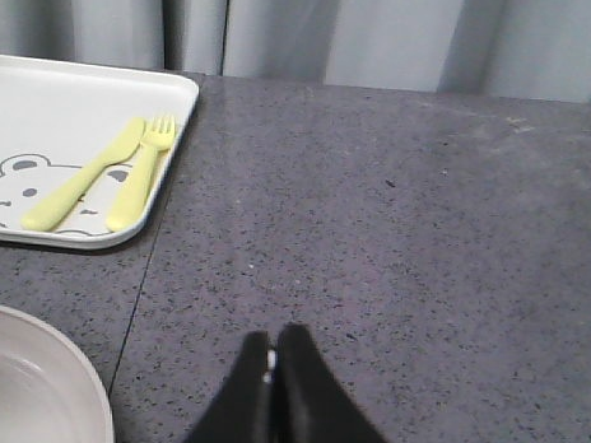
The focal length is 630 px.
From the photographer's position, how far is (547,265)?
434 millimetres

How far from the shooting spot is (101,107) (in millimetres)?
549

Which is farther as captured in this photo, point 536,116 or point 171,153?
point 536,116

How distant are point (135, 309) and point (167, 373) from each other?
0.171 feet

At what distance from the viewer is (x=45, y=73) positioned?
0.59 meters

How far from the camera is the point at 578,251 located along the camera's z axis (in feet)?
1.48

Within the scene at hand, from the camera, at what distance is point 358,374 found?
0.34 metres

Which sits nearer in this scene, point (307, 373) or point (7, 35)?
point (307, 373)

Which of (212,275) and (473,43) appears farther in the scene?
(473,43)

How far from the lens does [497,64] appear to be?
684mm

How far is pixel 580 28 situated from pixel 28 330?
588 mm

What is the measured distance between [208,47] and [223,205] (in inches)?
9.90

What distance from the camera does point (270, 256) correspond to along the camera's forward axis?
0.41 m

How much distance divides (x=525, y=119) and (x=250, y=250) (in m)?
0.36

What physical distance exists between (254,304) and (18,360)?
0.13 metres

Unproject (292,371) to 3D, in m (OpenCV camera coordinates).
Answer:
(-0.001, 0.022, 0.095)

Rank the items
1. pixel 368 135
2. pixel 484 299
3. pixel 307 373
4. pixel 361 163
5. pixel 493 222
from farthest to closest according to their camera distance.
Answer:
1. pixel 368 135
2. pixel 361 163
3. pixel 493 222
4. pixel 484 299
5. pixel 307 373

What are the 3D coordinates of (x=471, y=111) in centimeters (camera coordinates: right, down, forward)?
(17.5, -11.0, 63.2)

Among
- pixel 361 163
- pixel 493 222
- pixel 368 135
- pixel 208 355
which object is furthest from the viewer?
pixel 368 135

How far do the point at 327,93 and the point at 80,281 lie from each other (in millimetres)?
352

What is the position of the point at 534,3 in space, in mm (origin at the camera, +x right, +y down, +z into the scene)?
(239, -220, 639)

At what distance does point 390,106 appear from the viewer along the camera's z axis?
2.047ft

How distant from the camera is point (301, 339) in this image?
109mm
